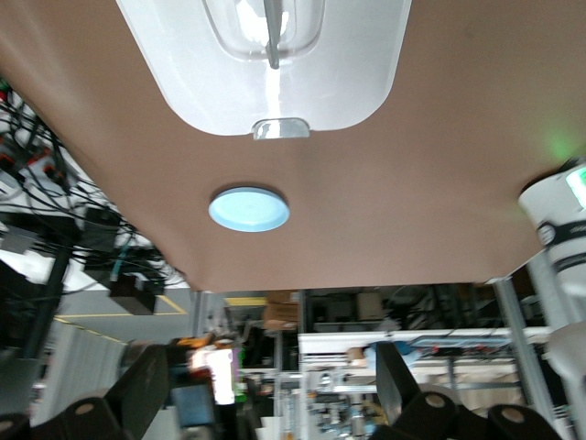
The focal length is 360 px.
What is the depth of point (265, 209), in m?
0.84
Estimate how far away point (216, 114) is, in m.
0.38
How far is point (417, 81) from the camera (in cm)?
53.5
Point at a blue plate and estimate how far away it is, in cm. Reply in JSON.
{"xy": [248, 208], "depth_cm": 83.8}
